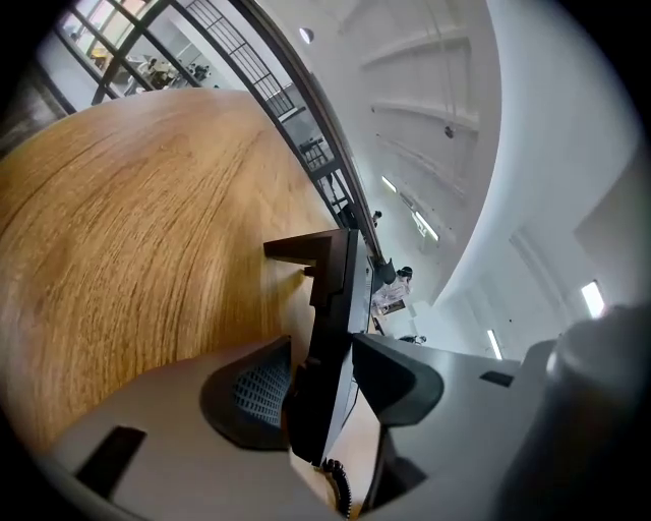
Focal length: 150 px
**Which is at less depth: the surface at (450,280) or the surface at (354,155)?
a: the surface at (354,155)
b: the surface at (450,280)**
b

**What's the z-distance of the surface at (245,273) from the camera?
a: 46 centimeters
b: 12 centimeters
c: 6 centimeters
d: 24 centimeters**
b

**How much is the distance from the surface at (180,258) to the handset seen at (333,281)?
a: 19 centimeters
b: 10 centimeters**
b

**Can you estimate how far the surface at (301,230) is from the surface at (354,155)?
a: 101 centimeters
b: 378 centimeters
c: 195 centimeters
d: 733 centimeters**
d

**Is it the handset seen at (333,281) or the surface at (301,230) that's closer to the camera?
a: the surface at (301,230)
b: the handset seen at (333,281)**
b

**What's the z-distance of the surface at (180,258) from the camera?
a: 7 centimeters
b: 25 centimeters
c: 47 centimeters
d: 14 centimeters**
a

**what depth is the surface at (461,281) at
a: 277 centimeters
b: 49 centimeters
c: 88 centimeters
d: 156 centimeters**
a

